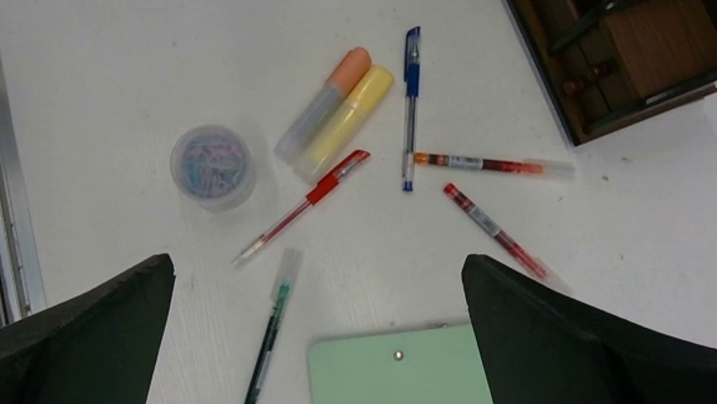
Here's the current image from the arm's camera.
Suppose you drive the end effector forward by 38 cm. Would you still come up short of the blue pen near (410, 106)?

no

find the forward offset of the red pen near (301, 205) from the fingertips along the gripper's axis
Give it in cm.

18.5 cm

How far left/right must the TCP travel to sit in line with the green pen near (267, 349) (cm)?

left: 4.2 cm

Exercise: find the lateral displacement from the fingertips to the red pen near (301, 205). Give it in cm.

left: 1.5 cm

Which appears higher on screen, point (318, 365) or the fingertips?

the fingertips

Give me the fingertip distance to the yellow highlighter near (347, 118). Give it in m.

0.280 m

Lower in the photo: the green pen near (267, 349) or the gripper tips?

the green pen near (267, 349)

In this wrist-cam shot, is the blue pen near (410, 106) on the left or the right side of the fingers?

right

